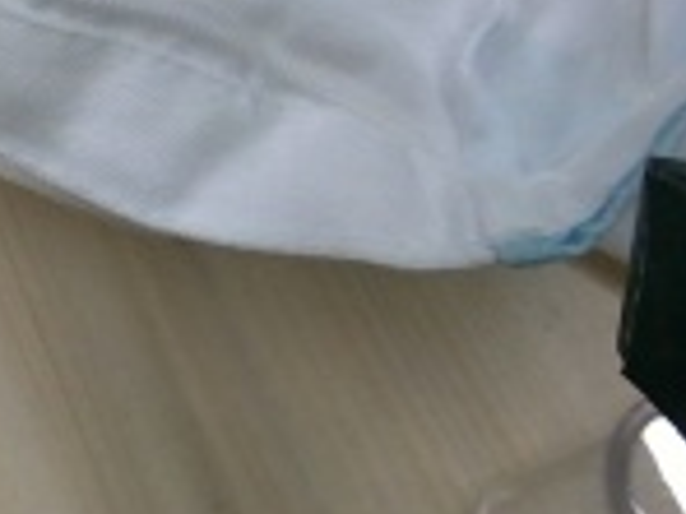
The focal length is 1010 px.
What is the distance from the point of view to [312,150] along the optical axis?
15.0 cm

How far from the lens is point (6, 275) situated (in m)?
0.20

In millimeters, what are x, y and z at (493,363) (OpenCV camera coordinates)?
(27, 20, 200)

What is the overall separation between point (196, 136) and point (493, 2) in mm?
59

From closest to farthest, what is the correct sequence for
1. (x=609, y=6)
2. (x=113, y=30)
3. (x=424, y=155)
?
(x=113, y=30), (x=424, y=155), (x=609, y=6)

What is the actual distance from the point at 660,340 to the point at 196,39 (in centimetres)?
7.7

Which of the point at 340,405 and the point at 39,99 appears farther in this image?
the point at 340,405

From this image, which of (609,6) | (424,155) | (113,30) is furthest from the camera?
(609,6)

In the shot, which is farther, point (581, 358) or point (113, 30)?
point (581, 358)

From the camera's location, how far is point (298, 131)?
0.496ft

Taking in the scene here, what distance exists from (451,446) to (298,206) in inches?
2.70

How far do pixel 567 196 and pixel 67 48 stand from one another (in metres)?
0.07

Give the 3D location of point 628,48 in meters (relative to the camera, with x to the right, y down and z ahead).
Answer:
(0.052, -0.039, 0.192)

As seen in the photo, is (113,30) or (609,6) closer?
(113,30)

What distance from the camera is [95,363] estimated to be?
191 mm

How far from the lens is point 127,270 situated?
0.648 feet

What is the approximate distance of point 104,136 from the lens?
14.1 centimetres

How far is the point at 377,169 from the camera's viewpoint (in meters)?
0.15

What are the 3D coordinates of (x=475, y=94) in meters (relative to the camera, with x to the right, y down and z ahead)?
(0.021, -0.027, 0.167)

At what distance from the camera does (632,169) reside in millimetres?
143

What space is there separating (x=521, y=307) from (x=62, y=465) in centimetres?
9.2

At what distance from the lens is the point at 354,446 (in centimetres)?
19.2

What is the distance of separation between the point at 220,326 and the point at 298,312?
0.051ft
